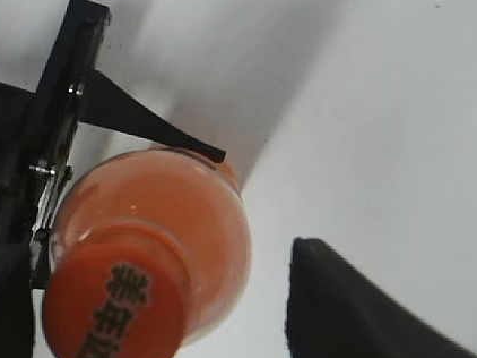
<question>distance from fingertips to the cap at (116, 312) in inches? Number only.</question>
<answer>0.8</answer>
